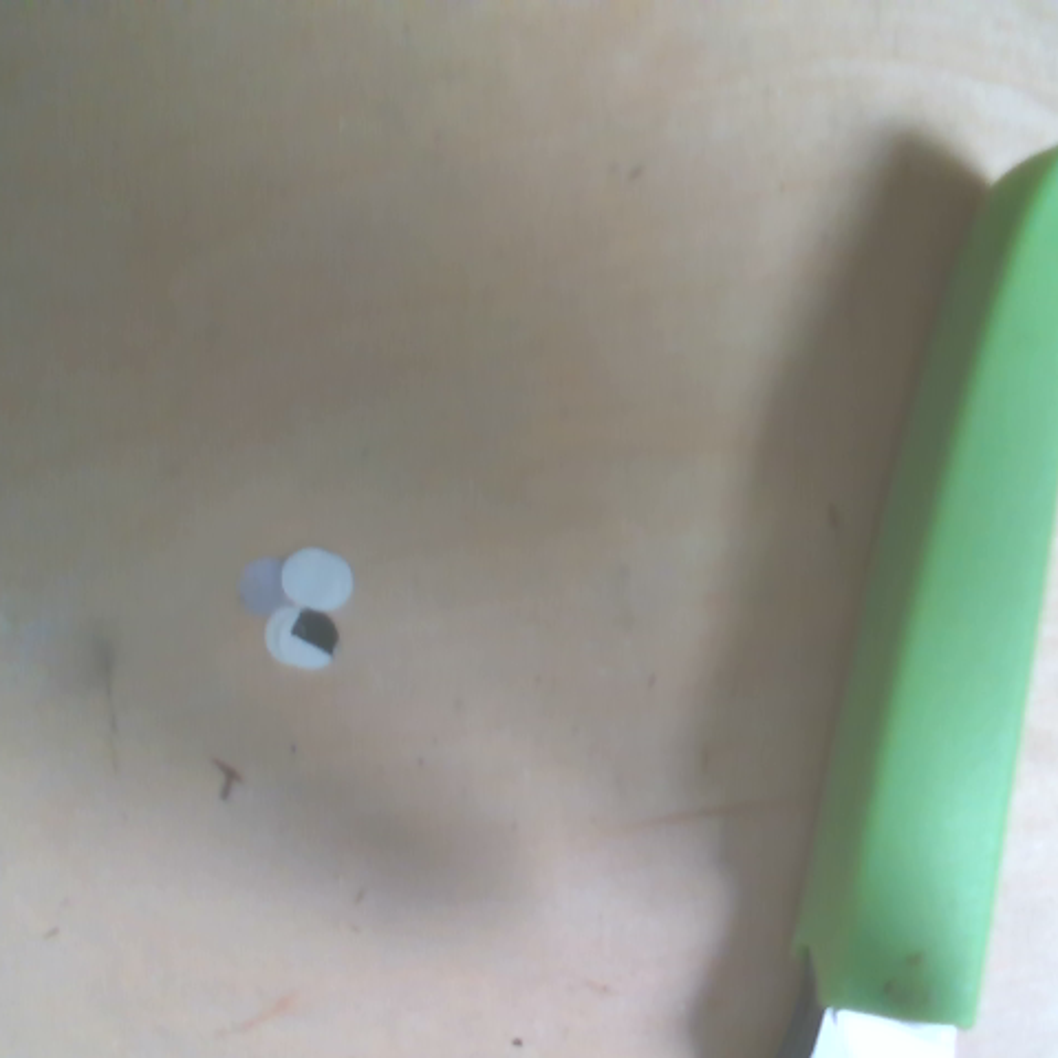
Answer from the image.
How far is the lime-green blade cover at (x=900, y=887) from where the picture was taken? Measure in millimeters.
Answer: 178 mm
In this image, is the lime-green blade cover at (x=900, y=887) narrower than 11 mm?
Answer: No
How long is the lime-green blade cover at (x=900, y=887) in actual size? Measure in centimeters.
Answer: 11.5 cm
